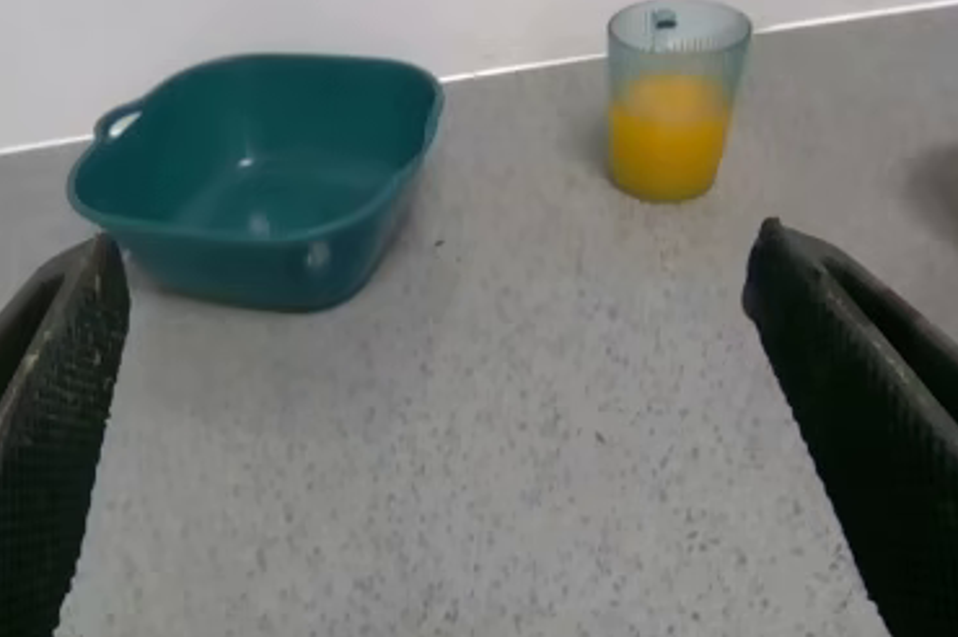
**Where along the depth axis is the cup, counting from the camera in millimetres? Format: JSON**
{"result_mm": 541}

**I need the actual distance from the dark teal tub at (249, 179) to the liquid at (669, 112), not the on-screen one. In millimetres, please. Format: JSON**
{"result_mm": 295}

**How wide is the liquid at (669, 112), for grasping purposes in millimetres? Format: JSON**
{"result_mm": 67}

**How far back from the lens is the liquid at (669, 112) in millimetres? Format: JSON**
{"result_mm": 507}

